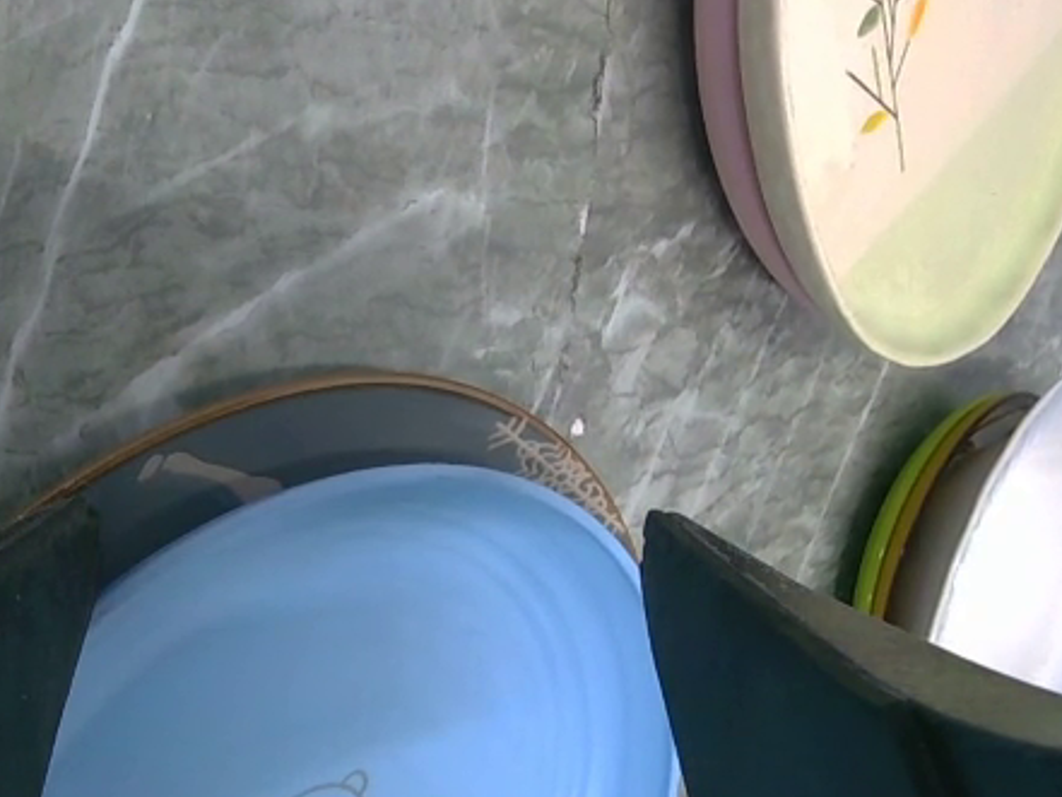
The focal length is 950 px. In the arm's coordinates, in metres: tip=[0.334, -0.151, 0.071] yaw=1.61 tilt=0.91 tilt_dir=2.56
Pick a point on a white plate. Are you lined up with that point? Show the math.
White plate: at (1039, 559)
Spot straight below the gripper: (259, 479)
Gap right in the picture ≈ 0.362 m
Gap up in the picture ≈ -0.087 m
Picture right, in the arm's axes = (cos(yaw), sin(yaw)) = (cos(1.61), sin(1.61)) = (-0.039, 0.999)
Picture up, in the arm's axes = (-sin(yaw), cos(yaw)) = (-0.999, -0.039)
Move = gap right × picture right + gap up × picture up = 0.362 × (-0.039, 0.999) + (-0.087) × (-0.999, -0.039) = (0.073, 0.365) m
New position = tip + move = (0.334, -0.151) + (0.073, 0.365) = (0.407, 0.214) m
Distance to move = √(0.073² + 0.365²) = 0.372 m
Lined up (within 0.02 m)? 0.372 ≥ 0.02, so no
